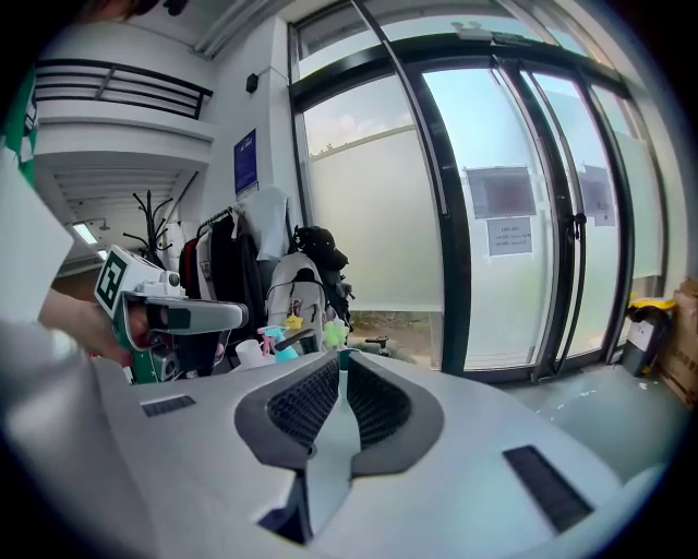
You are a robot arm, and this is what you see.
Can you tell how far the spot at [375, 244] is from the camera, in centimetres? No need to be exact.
About 111 cm.

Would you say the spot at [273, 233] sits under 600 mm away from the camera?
Nope.

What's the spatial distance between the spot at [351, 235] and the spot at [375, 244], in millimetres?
About 190 mm.

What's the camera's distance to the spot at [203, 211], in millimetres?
About 1392 mm.

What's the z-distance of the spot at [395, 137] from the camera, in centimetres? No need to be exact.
About 90 cm.

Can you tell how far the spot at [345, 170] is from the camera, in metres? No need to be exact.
About 1.09 m.

